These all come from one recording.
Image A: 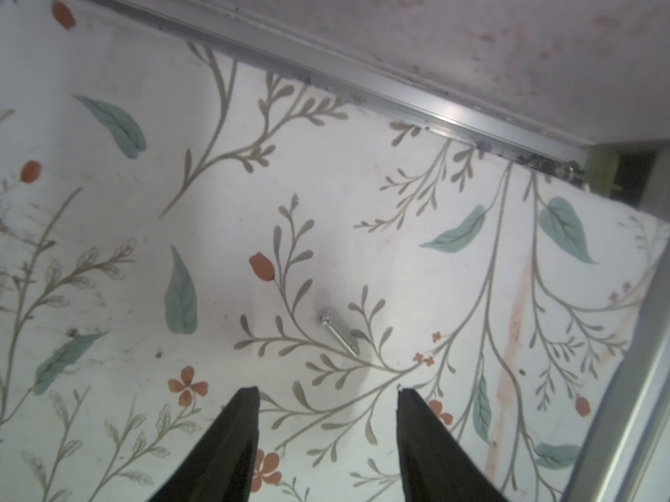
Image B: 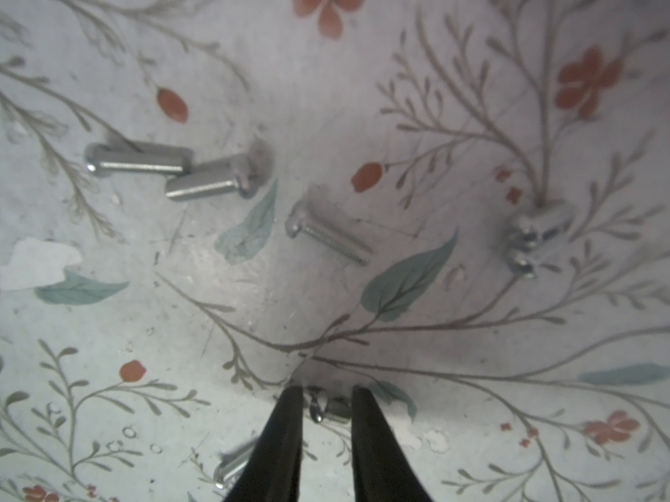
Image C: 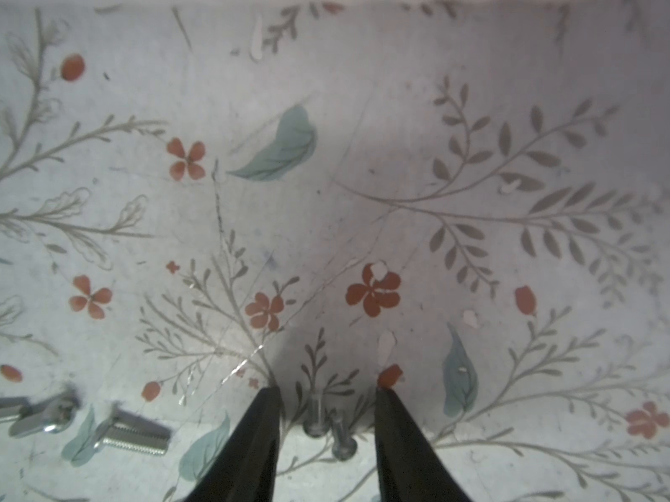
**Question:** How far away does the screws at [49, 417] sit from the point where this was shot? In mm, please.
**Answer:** 93

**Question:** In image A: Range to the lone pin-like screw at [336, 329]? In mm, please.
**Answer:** 114

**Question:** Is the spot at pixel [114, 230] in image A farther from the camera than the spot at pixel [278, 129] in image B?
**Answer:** yep

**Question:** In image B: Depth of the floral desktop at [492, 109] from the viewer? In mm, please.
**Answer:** 67

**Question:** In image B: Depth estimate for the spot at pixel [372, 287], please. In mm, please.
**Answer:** 85

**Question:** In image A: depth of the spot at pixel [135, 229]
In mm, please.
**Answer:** 100

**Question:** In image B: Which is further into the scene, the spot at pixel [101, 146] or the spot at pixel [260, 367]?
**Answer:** spot at pixel [260, 367]

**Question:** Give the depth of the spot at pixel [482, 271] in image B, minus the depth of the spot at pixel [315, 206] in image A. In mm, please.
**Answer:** -23

